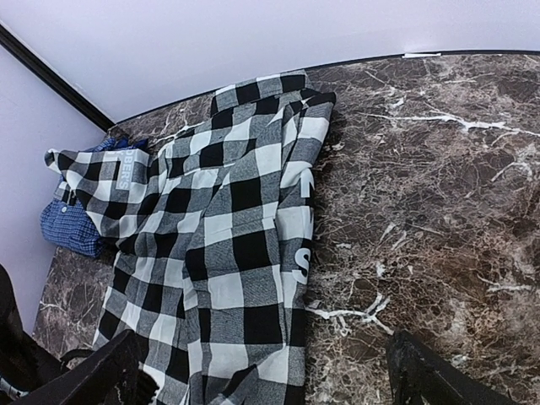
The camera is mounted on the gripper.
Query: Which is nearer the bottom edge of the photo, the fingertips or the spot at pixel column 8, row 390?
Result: The spot at pixel column 8, row 390.
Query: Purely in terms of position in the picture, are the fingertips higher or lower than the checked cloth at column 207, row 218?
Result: Lower.
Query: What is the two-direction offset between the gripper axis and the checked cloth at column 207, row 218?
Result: Left by 69 mm, then down by 82 mm.
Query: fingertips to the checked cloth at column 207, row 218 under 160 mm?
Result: No.
